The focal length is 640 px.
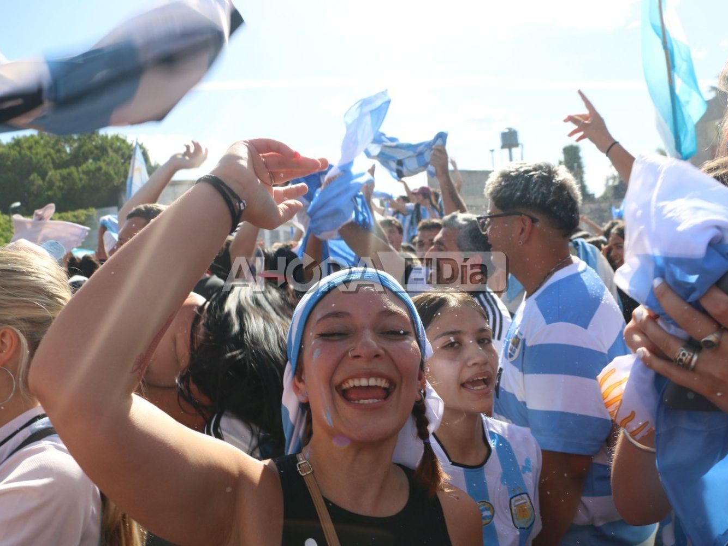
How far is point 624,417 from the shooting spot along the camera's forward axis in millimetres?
1494

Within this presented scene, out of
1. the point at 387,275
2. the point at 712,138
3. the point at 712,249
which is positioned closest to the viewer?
the point at 712,249

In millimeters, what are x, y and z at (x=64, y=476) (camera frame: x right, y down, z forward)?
(-795, 539, 1689)

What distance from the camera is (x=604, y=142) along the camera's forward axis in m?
3.03

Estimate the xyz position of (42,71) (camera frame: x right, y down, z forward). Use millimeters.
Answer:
(-720, -451, 1426)

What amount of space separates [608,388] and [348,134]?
2.59m

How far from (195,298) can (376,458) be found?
176cm

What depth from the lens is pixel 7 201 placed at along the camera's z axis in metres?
31.3

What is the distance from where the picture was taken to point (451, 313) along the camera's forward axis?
2.78m

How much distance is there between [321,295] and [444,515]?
738mm

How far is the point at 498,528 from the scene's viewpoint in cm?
224

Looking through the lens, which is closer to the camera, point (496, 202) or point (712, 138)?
point (712, 138)

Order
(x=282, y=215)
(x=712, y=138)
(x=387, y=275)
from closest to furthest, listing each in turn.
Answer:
(x=282, y=215)
(x=387, y=275)
(x=712, y=138)

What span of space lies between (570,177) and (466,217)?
5.10 ft

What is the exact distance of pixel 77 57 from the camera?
4.67 feet

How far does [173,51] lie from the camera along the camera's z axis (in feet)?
4.64

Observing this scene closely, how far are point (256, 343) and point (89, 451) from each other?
127cm

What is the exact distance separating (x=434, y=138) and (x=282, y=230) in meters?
5.34

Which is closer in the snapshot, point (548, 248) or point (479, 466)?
point (479, 466)

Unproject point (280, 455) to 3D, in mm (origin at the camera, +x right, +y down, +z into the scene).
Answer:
(-328, 721, 2518)

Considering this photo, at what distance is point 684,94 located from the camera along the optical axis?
2037 millimetres

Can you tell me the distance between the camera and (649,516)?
1.78m

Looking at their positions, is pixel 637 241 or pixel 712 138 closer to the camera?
pixel 637 241
